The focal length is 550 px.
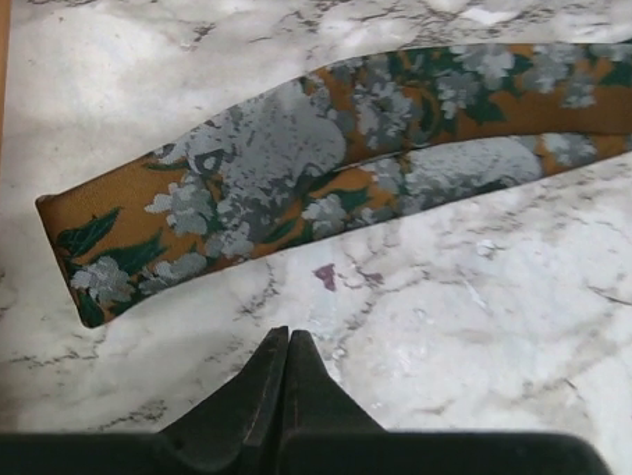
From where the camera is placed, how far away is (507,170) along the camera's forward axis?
19.7 cm

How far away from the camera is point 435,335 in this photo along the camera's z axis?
0.19 m

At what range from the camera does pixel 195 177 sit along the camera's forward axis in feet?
0.42

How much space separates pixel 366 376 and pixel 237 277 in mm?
57

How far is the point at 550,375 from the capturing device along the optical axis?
0.687 ft

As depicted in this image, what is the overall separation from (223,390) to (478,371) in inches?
5.12

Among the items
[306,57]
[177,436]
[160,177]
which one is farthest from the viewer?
[306,57]

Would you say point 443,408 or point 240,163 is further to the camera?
point 443,408

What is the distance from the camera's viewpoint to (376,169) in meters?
0.18

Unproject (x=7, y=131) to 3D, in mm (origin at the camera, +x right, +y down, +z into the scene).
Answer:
(-87, -30, 154)

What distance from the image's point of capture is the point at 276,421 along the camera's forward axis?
86 mm

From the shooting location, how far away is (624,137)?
0.697 feet

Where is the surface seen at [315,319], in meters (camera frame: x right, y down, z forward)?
(0.000, 0.028, 0.181)

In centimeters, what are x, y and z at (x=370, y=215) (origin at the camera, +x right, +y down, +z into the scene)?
(1.8, -0.7, 18.1)

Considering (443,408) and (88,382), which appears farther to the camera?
(443,408)

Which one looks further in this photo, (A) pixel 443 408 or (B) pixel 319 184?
(A) pixel 443 408

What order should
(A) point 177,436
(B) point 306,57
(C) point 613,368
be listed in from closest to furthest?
(A) point 177,436 < (B) point 306,57 < (C) point 613,368

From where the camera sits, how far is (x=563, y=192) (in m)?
0.21

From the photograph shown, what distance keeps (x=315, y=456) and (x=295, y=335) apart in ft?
0.35

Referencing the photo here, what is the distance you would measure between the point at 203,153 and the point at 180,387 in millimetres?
78

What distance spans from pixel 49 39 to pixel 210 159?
68 mm

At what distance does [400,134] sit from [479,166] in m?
0.04

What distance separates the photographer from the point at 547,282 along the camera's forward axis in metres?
0.21
